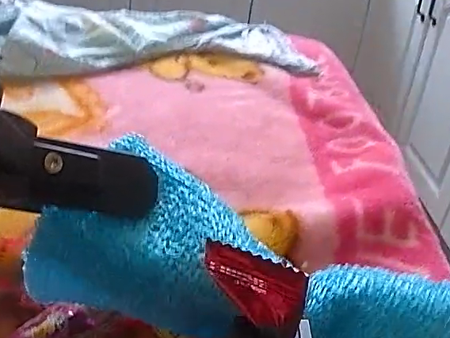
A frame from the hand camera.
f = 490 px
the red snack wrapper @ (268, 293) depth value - 11.1 centimetres.
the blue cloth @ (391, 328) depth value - 14.8 centimetres.
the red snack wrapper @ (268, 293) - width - 1.4 centimetres.
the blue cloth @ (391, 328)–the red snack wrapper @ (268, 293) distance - 5.6 centimetres.
